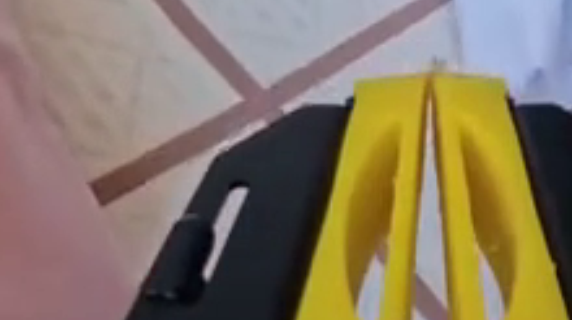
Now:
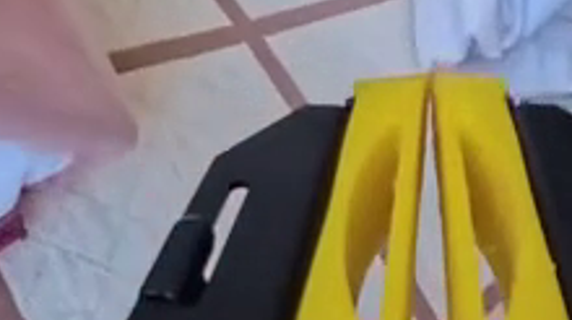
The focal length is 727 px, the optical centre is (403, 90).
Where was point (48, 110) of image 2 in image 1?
out of view
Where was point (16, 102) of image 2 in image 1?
out of view
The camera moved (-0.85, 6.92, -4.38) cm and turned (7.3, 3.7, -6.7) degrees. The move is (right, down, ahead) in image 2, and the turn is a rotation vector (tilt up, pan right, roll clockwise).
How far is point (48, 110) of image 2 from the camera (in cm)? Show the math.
Match in image 1: out of view, so can't triangulate
Depth ≈ 19.1 cm
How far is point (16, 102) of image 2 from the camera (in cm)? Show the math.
Match in image 1: out of view, so can't triangulate
Depth ≈ 17.5 cm
